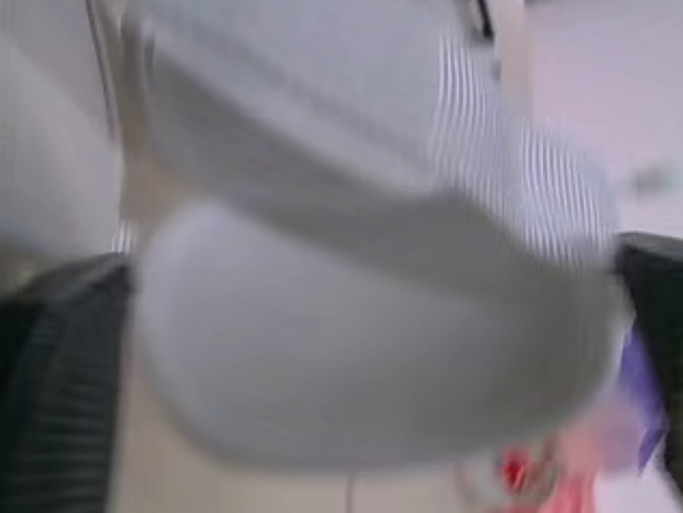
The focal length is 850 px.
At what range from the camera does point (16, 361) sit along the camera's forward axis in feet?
0.24

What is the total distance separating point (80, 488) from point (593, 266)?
6.6cm

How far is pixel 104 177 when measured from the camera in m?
0.11

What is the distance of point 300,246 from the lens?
0.409ft

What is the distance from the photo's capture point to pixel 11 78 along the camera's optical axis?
90 millimetres

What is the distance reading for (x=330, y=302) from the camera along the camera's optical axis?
0.410 ft

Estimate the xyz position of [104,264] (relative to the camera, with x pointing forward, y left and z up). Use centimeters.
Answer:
(10.0, 2.8, -0.1)

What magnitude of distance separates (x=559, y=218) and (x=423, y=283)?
23 mm

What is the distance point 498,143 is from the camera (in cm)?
10.6

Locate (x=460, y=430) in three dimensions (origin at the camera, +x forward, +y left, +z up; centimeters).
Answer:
(11.9, -1.6, -2.4)

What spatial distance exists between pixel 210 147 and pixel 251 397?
0.04 meters

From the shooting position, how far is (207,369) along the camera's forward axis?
0.413 feet

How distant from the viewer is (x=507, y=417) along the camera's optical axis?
4.60 inches

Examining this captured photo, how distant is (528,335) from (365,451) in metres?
0.03

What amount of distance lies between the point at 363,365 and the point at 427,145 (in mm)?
38

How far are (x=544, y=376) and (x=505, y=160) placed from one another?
31mm

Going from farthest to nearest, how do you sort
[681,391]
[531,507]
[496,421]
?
[531,507] → [496,421] → [681,391]

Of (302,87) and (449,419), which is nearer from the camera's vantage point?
(302,87)

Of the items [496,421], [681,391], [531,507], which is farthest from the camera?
[531,507]

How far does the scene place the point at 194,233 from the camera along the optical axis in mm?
129

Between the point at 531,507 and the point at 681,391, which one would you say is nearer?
the point at 681,391

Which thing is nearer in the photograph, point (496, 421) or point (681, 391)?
point (681, 391)

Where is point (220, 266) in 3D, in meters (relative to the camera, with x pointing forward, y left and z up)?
(0.128, 0.018, -0.001)
